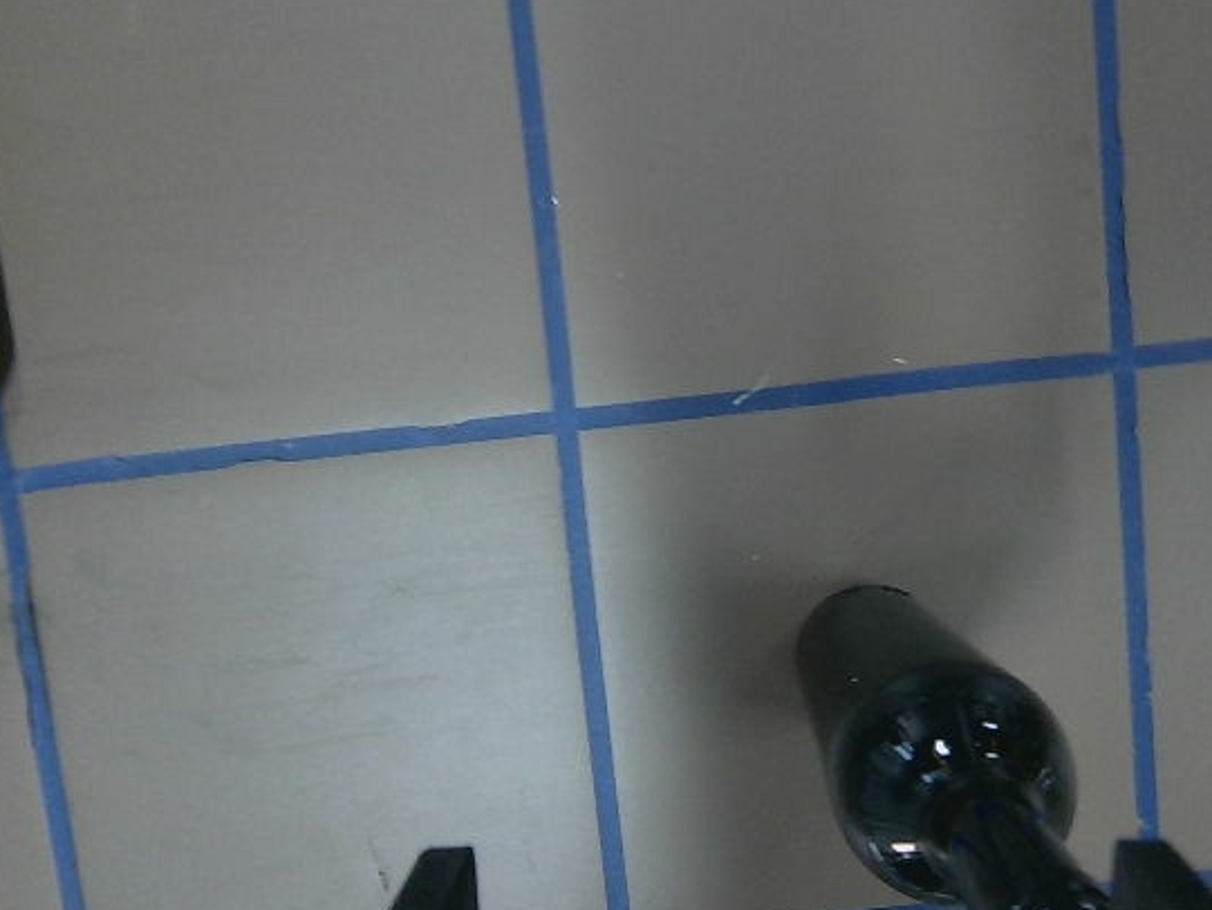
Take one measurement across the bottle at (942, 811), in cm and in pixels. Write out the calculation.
Actual size ≈ 6.8 cm
Endpoints: (848, 836), (1073, 778)
Apparent size = √((1073 - 848)² + (836 - 778)²) = 232 px
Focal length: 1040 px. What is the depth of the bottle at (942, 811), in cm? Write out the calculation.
Depth = focal length × actual size / apparent size = 1040 × 6.8 / 232 = 30.5 cm
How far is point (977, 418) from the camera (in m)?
0.447
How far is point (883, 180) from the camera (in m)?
0.437
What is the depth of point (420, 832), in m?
0.460
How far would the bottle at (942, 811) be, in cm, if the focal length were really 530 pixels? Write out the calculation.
Depth = focal length × actual size / apparent size = 530 × 6.8 / 232 = 15.5 cm
